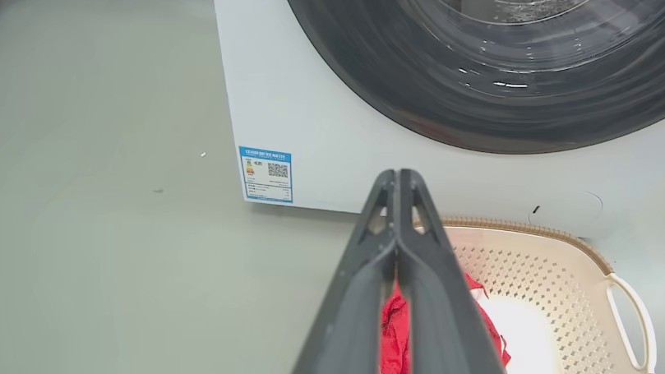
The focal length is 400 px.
dist the surface at 207,257 to the surface at 501,105 (cm) = 44.3
the surface at 589,239 distance from viewpoint (cm) = 65.2
the surface at 45,35 depth estimate (cm) = 92.2
